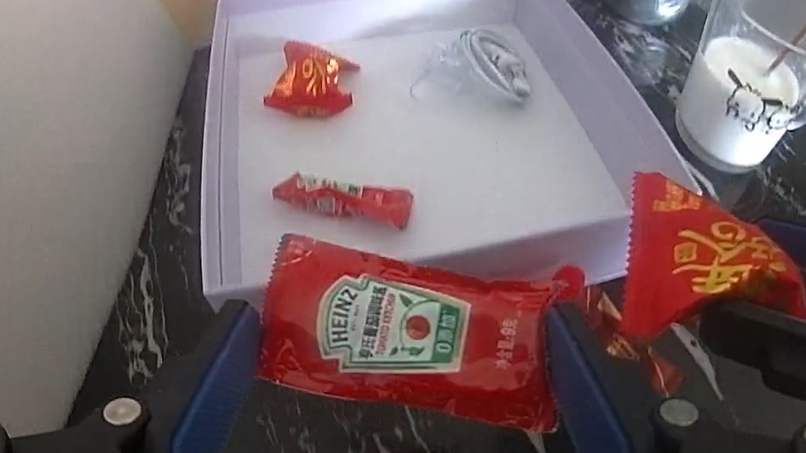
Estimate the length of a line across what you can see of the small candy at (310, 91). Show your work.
Actual span ≈ 4.3 cm
Endpoints: (303, 116), (323, 48)
Span in the image = √((323 - 303)² + (116 - 48)²) = 71 px
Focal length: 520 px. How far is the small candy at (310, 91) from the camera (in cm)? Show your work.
Distance = focal length · actual span / span in the image = 520 · 4.3 / 71 = 31.5 cm
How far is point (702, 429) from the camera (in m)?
0.07
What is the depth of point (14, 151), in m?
0.18
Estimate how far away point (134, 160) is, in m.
0.27
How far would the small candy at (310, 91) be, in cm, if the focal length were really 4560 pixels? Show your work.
Distance = focal length · actual span / span in the image = 4560 · 4.3 / 71 = 276.2 cm
